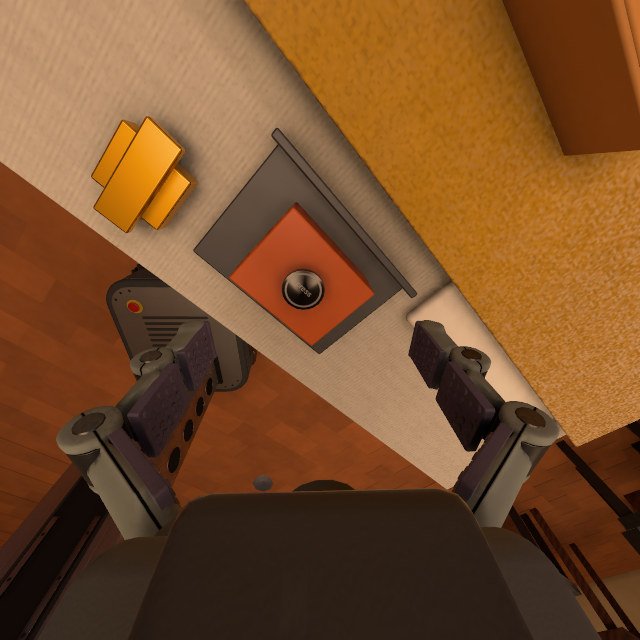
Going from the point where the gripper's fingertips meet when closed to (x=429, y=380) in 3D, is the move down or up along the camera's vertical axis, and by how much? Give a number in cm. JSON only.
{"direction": "down", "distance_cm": 1.9}

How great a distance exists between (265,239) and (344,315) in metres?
0.095

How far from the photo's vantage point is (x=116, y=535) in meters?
0.470

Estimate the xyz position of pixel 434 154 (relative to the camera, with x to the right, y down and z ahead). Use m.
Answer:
(0.089, -0.128, 0.200)

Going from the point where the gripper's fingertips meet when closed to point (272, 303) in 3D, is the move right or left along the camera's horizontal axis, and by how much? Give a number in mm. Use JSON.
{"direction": "left", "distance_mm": 39}

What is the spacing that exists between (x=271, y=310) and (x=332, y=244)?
0.262ft

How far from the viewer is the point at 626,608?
2681 millimetres

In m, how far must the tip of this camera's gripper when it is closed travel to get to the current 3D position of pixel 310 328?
0.104

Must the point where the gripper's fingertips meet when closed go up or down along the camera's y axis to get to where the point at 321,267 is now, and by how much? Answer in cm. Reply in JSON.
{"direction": "up", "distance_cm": 5.3}

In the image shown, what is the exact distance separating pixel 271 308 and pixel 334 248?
76 millimetres

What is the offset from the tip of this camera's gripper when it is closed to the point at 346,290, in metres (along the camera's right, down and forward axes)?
(0.027, -0.035, 0.086)

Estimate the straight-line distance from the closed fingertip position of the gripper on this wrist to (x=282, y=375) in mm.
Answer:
1209

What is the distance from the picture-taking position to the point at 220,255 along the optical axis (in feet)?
0.838

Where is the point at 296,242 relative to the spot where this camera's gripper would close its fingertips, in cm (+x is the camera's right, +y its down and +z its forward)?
(-1.5, -7.1, 6.5)

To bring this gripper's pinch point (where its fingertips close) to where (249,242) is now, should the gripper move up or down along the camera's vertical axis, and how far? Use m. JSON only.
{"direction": "up", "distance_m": 0.085}

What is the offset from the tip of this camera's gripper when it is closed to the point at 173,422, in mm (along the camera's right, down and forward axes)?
(-53, 30, -40)

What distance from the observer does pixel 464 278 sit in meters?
0.252

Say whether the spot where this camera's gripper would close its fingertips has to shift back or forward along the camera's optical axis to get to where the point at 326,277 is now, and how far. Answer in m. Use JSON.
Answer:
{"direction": "forward", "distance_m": 0.080}

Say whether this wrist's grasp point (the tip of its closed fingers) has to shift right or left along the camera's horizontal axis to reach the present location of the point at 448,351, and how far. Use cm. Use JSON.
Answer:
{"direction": "right", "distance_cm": 5.9}

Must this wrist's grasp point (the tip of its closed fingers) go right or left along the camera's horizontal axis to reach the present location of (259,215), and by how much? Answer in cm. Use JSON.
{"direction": "left", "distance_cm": 5.3}
